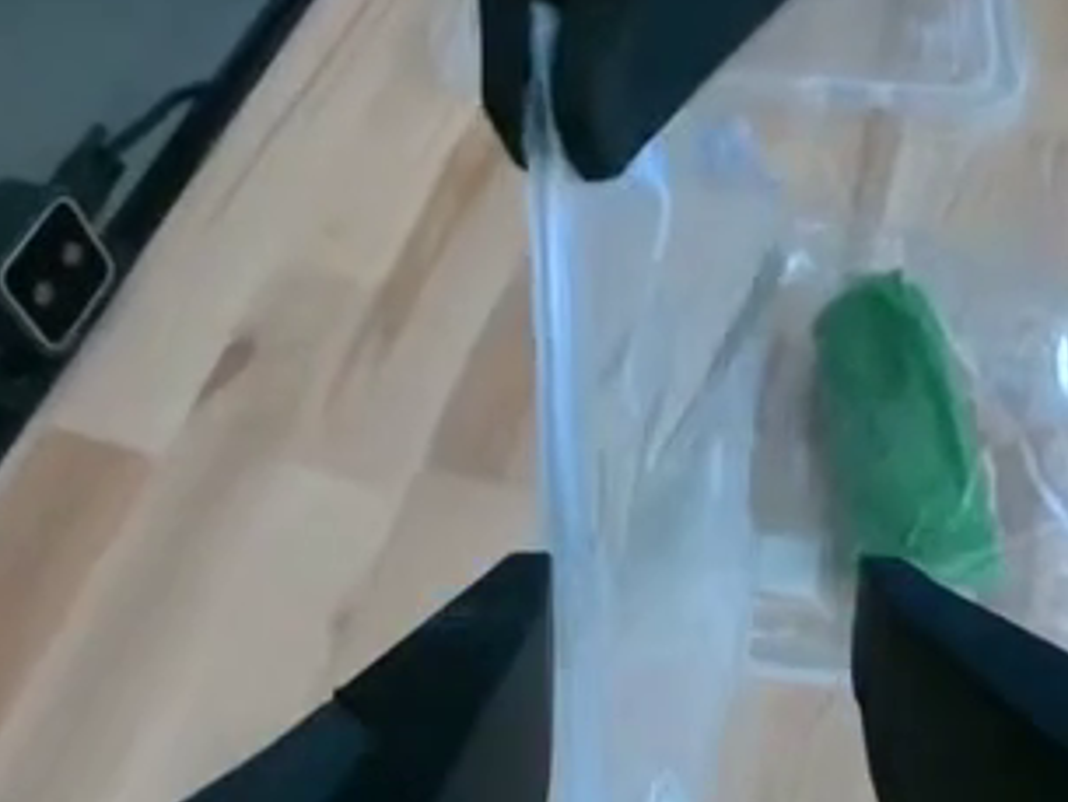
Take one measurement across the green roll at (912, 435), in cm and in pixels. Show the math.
Physical size ≈ 5.0 cm
Endpoints: (823, 459), (972, 420)
Apparent size = √((972 − 823)² + (459 − 420)²) = 154 px
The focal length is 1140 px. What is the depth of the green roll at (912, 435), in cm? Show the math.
Distance = focal length × physical size ÷ apparent size = 1140 × 5.0 ÷ 154 = 37.0 cm
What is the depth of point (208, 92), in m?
0.487
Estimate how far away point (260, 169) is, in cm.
46.3
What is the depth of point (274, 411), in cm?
40.2
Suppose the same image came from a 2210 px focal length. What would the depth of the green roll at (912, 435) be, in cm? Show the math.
Distance = focal length × physical size ÷ apparent size = 2210 × 5.0 ÷ 154 = 71.8 cm
